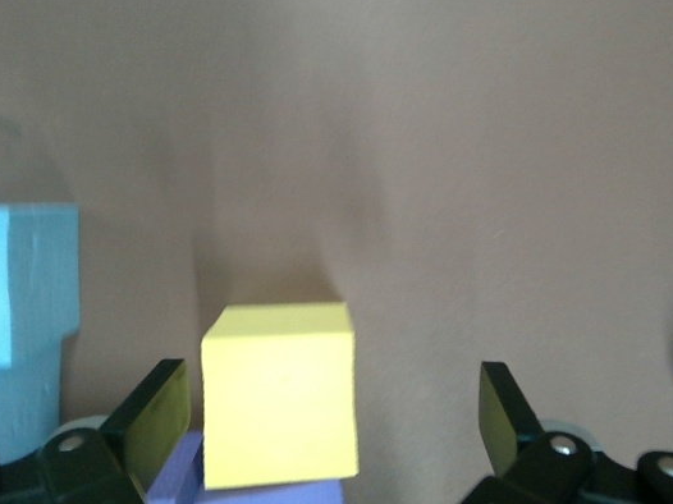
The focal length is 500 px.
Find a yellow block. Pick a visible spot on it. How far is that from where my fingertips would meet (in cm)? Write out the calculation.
Where the fingertips would meet: pixel (333, 389), depth: about 16.4 cm
Yellow block: pixel (277, 362), depth: about 19.7 cm
Forward = object depth - fingertip depth = 19.7 - 16.4 = 3.3 cm
Right of the fingertips: about -2.5 cm
Down from the fingertips: about 0.2 cm
Total distance = sqrt(forward^2 + right^2 + down^2) = sqrt(3.3^2 + (-2.5)^2 + 0.2^2) = 4.1 cm
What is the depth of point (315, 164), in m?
0.260
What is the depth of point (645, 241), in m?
0.278
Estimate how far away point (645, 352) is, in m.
0.278
